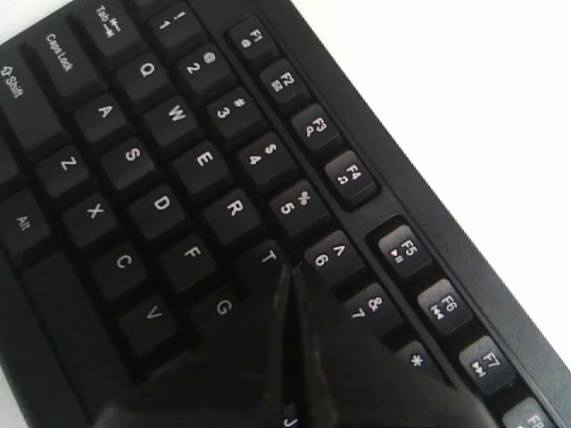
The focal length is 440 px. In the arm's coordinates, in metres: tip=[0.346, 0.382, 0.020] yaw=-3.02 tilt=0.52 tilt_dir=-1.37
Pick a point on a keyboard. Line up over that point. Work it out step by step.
Keyboard: pixel (191, 149)
Going straight down, the gripper lands at: (291, 315)
Offset right in the picture ≈ -0.033 m
Offset up in the picture ≈ 0.051 m
Picture right, in the arm's axes = (cos(yaw), sin(yaw)) = (cos(-3.02), sin(-3.02)) = (-0.993, -0.121)
Picture up, in the arm's axes = (-sin(yaw), cos(yaw)) = (0.121, -0.993)
Move = offset right × picture right + offset up × picture up = -0.033 × (-0.993, -0.121) + 0.051 × (0.121, -0.993) = (0.039, -0.047) m
New position = tip + move = (0.346, 0.382) + (0.039, -0.047) = (0.385, 0.335) m
Distance to move = √(0.039² + (-0.047)²) = 0.061 m
Lined up before moving (within 0.02 m)? 0.061 ≥ 0.02, so no
